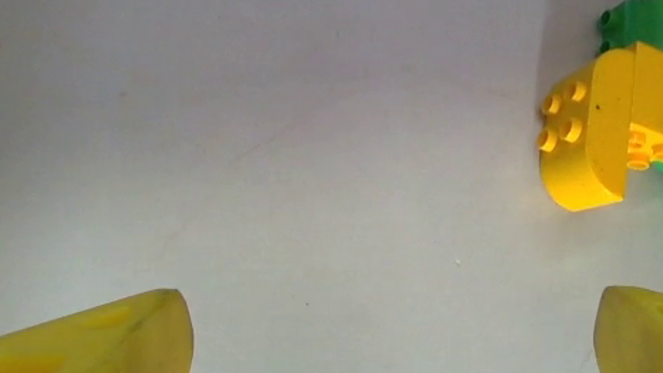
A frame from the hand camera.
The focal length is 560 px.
(1) Under 24 centimetres from my fingertips to the yellow brick at 611,124?
Solution: yes
